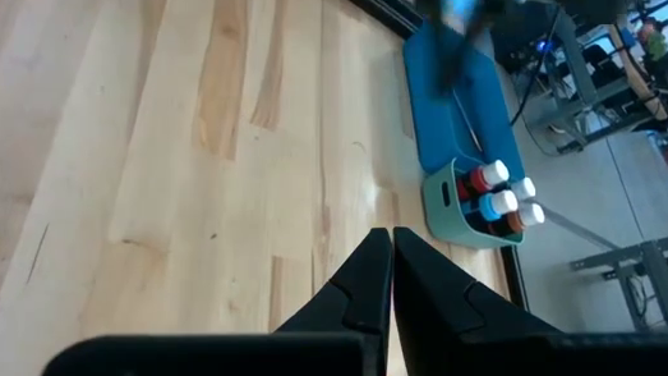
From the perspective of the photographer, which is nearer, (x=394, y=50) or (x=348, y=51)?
(x=348, y=51)

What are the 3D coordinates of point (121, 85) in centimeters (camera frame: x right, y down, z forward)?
(-17.1, -8.3, 34.4)

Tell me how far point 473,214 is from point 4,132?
462mm

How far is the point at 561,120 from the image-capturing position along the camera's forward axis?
3308 millimetres

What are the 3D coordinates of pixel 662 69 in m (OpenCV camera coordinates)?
(2.423, -0.872, 2.882)

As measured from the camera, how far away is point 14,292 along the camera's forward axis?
0.255m

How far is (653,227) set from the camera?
13.088ft

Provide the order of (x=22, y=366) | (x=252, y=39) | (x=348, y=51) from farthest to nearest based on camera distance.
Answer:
(x=348, y=51)
(x=252, y=39)
(x=22, y=366)

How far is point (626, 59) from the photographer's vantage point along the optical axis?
2.833 meters

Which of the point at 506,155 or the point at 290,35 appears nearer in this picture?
the point at 290,35

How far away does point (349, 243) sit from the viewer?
0.442 meters

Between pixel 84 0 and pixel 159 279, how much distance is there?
23.7 centimetres

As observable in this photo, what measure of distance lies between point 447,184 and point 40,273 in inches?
16.30

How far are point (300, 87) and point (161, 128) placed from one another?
179 mm

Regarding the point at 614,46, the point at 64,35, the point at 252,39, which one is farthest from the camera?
the point at 614,46

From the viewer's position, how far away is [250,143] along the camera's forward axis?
0.406m

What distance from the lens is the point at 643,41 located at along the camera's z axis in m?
3.025

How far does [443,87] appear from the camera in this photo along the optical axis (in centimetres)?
30.2

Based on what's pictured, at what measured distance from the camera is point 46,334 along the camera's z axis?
0.844 ft

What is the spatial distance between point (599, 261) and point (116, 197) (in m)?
3.369

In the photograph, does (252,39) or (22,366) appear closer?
(22,366)

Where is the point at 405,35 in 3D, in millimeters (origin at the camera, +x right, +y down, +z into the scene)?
(119, -253, 679)

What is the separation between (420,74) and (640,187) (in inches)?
188.09
